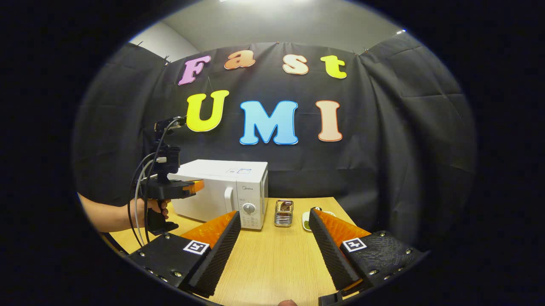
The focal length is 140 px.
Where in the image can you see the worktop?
[272, 263]

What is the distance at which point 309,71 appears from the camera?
745 mm

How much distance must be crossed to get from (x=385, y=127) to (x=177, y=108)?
146.2 centimetres

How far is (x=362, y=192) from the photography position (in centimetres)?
76.4

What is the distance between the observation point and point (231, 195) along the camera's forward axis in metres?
0.414

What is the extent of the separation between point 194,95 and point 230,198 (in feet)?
2.750

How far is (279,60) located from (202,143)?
0.834 m

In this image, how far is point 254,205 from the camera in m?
0.424

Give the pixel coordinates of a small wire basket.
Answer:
(284, 213)

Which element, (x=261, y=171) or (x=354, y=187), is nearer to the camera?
(x=261, y=171)

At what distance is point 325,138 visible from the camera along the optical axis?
773 mm

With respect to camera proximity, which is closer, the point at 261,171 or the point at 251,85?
the point at 261,171

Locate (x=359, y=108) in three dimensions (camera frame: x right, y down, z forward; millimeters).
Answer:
(584, -370, 745)

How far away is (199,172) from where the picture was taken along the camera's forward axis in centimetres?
45.5

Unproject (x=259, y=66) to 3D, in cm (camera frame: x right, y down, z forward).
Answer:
(-9.9, -69.4, 74.2)

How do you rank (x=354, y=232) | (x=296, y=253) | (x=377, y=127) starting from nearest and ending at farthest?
(x=354, y=232) < (x=296, y=253) < (x=377, y=127)

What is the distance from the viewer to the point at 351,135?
30.04 inches

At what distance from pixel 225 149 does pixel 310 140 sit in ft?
1.680

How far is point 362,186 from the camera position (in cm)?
76.5
